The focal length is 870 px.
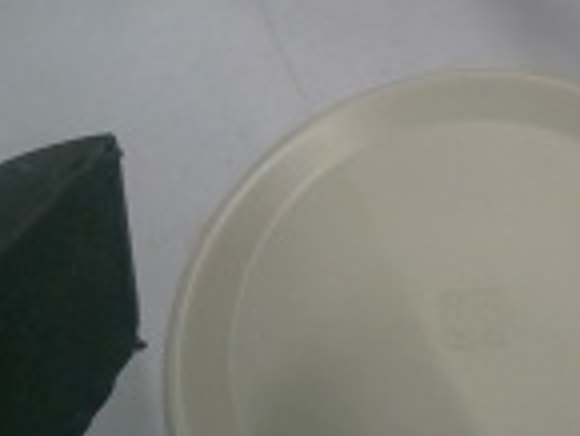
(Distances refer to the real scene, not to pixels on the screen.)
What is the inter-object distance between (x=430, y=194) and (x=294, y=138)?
22 millimetres

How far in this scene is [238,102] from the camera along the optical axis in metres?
0.16

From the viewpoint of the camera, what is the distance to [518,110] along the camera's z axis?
125mm

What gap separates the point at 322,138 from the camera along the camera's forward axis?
13.1 cm

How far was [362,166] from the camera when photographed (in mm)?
129

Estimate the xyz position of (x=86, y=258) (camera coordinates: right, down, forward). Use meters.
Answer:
(-0.018, 0.003, 0.084)

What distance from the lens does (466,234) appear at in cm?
12.1

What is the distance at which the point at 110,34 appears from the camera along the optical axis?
0.18 m

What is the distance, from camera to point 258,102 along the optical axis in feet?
0.53

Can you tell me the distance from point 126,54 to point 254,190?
0.06 meters

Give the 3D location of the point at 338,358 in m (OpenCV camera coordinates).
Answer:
(0.007, 0.018, 0.120)

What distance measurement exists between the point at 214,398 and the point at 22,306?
49 millimetres

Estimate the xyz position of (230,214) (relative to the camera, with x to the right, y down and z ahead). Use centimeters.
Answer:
(-0.8, -0.1, 13.0)

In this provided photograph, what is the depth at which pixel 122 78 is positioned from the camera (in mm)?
172

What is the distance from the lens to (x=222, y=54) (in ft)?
0.56

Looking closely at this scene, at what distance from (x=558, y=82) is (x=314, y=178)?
1.53 inches

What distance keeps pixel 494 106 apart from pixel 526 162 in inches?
0.40
